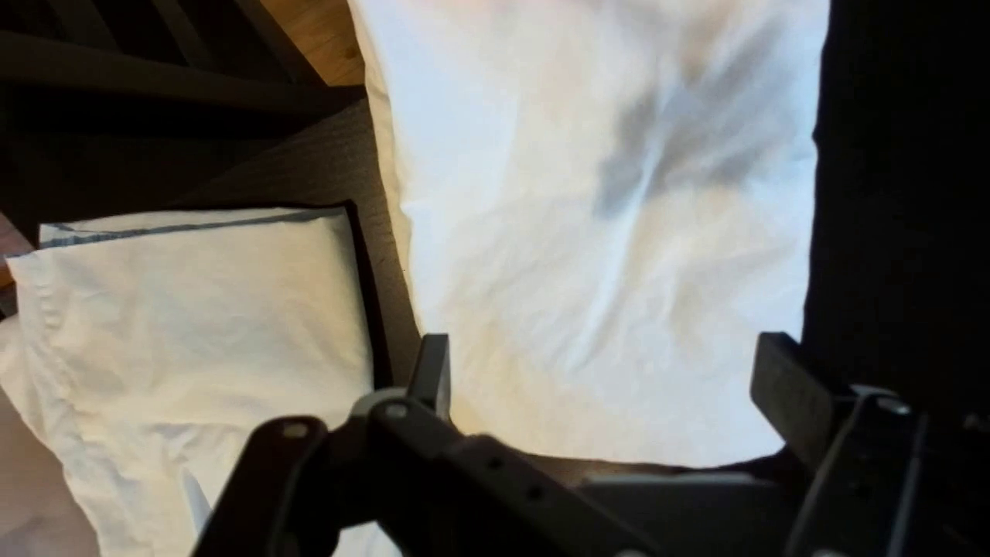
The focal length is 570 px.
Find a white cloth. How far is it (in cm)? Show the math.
Location: (592, 122)
Edges: (395, 232), (809, 232)
Apparent size = 809 - 395 = 414 px
Actual size ~ 17.6 cm
Distance = focal length * actual size / apparent size = 570 * 17.6 / 414 = 24.2 cm
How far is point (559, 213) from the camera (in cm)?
23.9
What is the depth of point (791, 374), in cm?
13.8
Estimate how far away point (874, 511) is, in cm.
7.9
